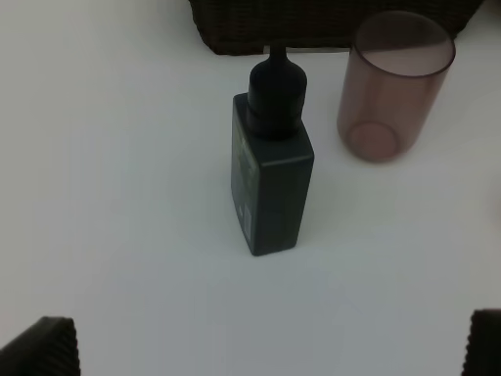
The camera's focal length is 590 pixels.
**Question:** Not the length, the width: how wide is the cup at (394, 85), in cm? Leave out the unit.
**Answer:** 6.5

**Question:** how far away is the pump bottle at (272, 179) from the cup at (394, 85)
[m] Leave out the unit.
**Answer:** 0.112

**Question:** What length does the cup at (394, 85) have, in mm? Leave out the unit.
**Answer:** 112

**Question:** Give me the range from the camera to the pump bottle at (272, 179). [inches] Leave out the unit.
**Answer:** 13.5

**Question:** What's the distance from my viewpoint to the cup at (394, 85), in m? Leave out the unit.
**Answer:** 0.389

